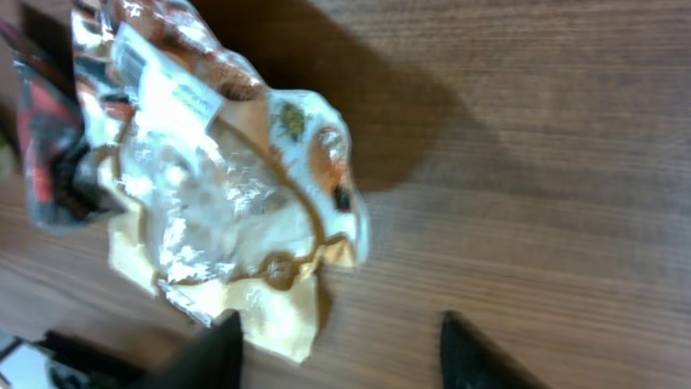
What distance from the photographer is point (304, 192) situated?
0.141 metres

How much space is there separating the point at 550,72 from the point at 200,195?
0.137 m

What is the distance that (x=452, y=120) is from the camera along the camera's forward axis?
0.444ft

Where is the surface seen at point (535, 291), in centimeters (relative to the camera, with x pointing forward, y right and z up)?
(16.1, 7.7, -4.0)

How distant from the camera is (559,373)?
0.181 m

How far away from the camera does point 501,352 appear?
0.188m

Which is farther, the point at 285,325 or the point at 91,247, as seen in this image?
the point at 91,247

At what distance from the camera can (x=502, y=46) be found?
116 millimetres

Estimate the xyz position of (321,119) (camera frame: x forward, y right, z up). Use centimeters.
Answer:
(12.8, -0.8, 2.4)

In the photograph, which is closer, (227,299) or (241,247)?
(241,247)

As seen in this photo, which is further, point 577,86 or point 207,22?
point 207,22

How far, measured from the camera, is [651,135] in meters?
0.114

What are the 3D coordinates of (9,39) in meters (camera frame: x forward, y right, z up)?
(0.187, -0.165, 0.076)

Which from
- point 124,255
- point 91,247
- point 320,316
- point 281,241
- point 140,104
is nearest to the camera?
point 140,104

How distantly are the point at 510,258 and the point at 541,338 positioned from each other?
46 millimetres

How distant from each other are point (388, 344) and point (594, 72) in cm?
16.8

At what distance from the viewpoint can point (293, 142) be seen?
13.3cm

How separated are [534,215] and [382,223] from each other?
0.061 m

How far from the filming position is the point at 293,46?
5.61 inches

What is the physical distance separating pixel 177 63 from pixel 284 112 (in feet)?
0.134

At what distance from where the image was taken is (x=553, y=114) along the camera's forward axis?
0.398 feet

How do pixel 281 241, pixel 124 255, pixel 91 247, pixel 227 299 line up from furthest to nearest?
pixel 91 247, pixel 124 255, pixel 227 299, pixel 281 241

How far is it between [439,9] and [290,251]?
0.112 meters
